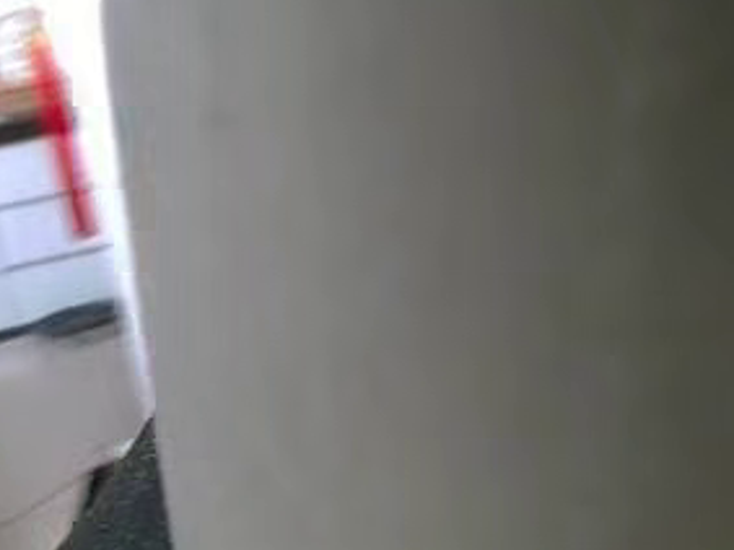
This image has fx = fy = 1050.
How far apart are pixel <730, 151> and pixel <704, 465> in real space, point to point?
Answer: Around 0.6 in, point to point.
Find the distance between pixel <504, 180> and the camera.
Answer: Maybe 1.9 in.
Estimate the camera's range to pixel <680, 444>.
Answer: 2.0 in or so.
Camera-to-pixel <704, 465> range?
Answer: Roughly 2.0 in from the viewpoint.
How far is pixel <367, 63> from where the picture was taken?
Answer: Close to 1.9 in.
